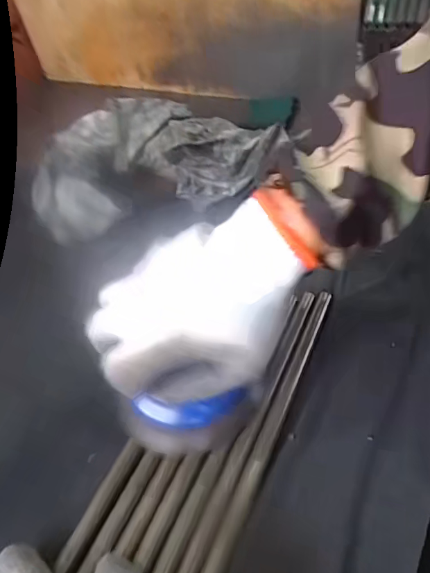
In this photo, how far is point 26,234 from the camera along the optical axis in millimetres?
515

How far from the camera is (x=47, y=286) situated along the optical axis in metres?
0.53

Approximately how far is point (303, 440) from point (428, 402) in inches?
3.95

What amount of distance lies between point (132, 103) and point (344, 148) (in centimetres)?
44.3

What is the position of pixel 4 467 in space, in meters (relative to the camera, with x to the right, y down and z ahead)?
(-0.167, 0.144, 0.340)

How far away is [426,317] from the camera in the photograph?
1.237 ft

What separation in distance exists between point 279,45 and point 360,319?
0.51 meters

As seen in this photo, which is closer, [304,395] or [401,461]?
[401,461]

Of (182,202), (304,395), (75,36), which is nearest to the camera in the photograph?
(304,395)

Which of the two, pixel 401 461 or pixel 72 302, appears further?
pixel 72 302

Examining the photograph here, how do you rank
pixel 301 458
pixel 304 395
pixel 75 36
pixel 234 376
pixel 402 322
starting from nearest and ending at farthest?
pixel 234 376, pixel 301 458, pixel 304 395, pixel 402 322, pixel 75 36

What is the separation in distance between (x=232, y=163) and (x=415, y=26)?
3.234 feet

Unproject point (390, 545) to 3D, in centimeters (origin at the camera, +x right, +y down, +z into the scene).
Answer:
(10.9, 16.1, 26.5)

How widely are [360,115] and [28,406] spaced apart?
33.2 centimetres

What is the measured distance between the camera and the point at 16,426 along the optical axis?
1.165 ft

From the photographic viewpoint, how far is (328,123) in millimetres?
700

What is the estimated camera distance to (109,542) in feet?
0.93

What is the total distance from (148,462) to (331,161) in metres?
0.24

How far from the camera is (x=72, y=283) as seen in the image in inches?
20.70

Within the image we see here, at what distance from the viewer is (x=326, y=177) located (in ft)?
0.81

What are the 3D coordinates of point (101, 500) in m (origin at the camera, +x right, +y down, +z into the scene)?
(-0.079, 0.149, 0.297)

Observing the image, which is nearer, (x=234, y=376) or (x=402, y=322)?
(x=234, y=376)

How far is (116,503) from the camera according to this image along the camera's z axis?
30.0 centimetres
